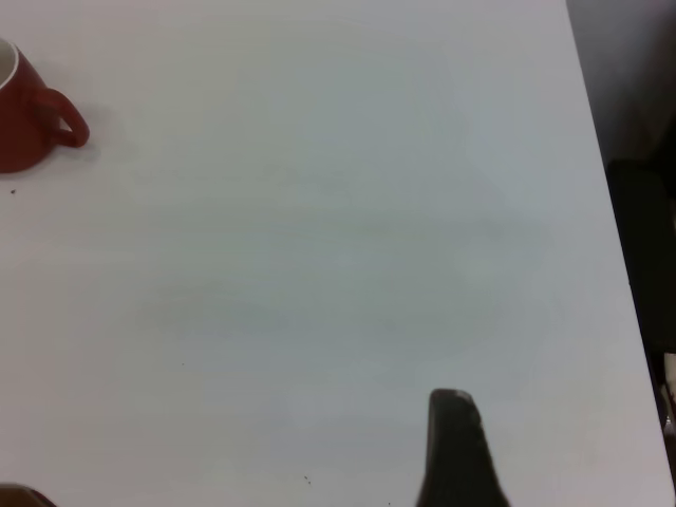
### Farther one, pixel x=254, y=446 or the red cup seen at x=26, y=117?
the red cup seen at x=26, y=117

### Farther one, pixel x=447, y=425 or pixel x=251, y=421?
pixel x=251, y=421

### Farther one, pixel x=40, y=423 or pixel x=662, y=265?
pixel x=662, y=265

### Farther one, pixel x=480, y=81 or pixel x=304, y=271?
pixel x=480, y=81

